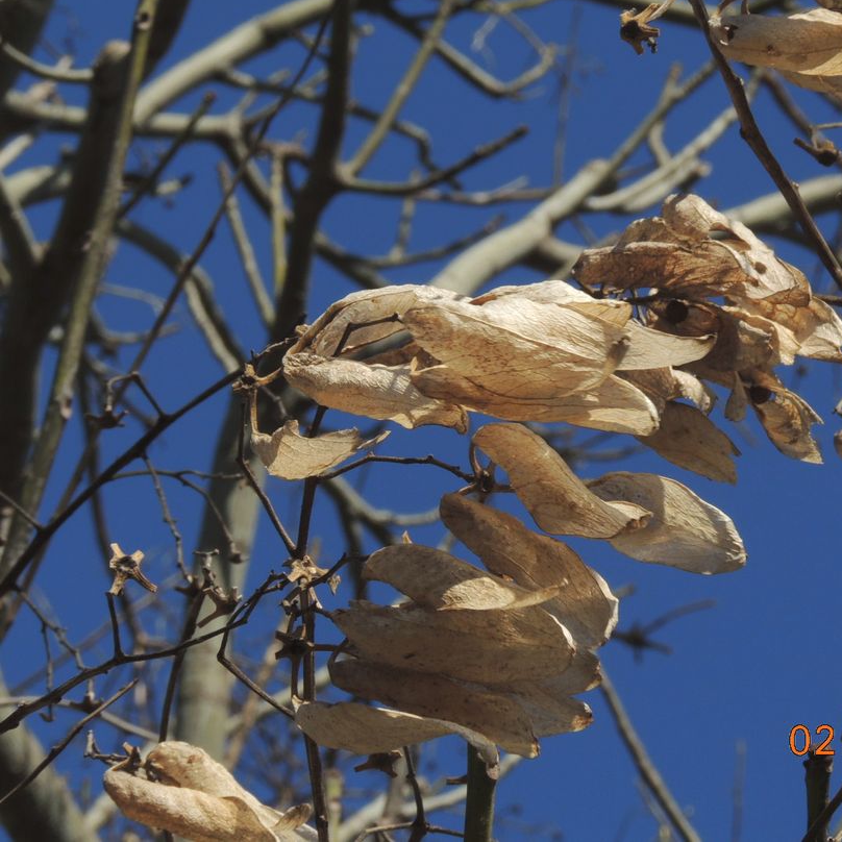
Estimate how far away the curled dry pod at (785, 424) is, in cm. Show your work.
Edges: (751, 386), (822, 463)
Physical span ≈ 3.6 cm
Span in the image = √((822 - 751)² + (463 - 386)²) = 105 px
Focal length ≈ 4140 px
Distance = focal length × physical span / span in the image = 4140 × 3.6 / 105 = 141.9 cm
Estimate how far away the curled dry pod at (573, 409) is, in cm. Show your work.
Edges: (411, 380), (655, 408)
Physical span ≈ 7.8 cm
Span in the image = √((655 - 411)² + (408 - 380)²) = 246 px
Distance = focal length × physical span / span in the image = 4140 × 7.8 / 246 = 131.3 cm
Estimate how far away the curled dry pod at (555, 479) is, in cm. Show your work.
Edges: (474, 436), (616, 535)
Physical span ≈ 5.6 cm
Span in the image = √((616 - 474)² + (535 - 436)²) = 173 px
Distance = focal length × physical span / span in the image = 4140 × 5.6 / 173 = 134.0 cm
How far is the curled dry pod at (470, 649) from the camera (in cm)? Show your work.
Edges: (348, 646), (579, 649)
Physical span ≈ 7.4 cm
Span in the image = √((579 - 348)² + (649 - 646)²) = 231 px
Distance = focal length × physical span / span in the image = 4140 × 7.4 / 231 = 132.6 cm
